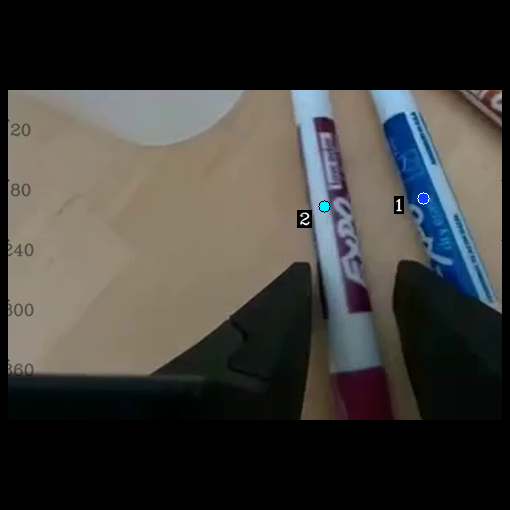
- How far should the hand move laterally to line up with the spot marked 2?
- 4 mm left.
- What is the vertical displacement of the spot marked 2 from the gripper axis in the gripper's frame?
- 18 mm up.
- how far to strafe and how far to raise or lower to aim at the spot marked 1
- 18 mm right, 21 mm up.
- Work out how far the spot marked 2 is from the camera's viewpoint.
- 107 mm.
